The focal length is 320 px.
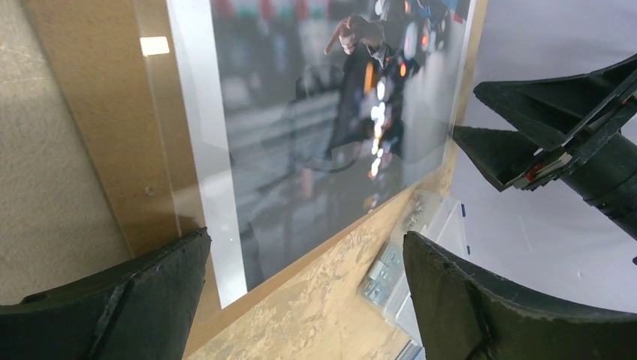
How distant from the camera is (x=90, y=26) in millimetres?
99

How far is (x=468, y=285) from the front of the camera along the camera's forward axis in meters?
0.084

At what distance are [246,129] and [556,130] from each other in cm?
21.8

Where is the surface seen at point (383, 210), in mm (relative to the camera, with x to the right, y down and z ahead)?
(55, 25, 297)

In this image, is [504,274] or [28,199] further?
[504,274]

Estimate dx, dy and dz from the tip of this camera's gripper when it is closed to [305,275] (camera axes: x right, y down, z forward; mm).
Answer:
(-5, 43, 86)

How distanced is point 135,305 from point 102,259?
0.051 metres

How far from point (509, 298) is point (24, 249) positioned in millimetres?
145

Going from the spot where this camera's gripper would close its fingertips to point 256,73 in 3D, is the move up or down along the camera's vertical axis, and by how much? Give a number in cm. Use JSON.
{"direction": "up", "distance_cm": 7.4}

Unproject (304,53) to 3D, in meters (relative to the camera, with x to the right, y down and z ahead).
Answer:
(-0.010, -0.066, 0.163)

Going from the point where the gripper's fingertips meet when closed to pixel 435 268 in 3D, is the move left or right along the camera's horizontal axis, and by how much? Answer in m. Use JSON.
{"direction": "right", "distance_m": 0.044}

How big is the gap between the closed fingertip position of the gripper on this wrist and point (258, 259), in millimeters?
51

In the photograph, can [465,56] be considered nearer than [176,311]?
No

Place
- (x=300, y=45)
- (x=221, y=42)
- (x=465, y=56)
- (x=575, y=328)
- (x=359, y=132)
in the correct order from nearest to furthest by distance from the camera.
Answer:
(x=575, y=328)
(x=221, y=42)
(x=300, y=45)
(x=359, y=132)
(x=465, y=56)

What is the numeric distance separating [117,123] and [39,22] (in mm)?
34

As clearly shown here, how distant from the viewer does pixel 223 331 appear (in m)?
0.188

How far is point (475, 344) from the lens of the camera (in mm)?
79

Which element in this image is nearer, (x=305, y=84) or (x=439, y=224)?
(x=305, y=84)

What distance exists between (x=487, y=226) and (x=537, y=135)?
0.294m

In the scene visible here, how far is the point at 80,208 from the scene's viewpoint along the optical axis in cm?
11.4

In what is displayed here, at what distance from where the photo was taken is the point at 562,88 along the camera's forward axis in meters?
0.246

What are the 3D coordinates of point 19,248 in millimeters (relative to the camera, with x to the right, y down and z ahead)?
(-99, 21, 104)

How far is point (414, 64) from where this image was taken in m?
0.250

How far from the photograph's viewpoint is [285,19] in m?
0.149

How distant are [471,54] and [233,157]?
0.963 feet

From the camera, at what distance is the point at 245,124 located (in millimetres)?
150

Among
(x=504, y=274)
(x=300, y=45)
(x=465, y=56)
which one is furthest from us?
(x=504, y=274)
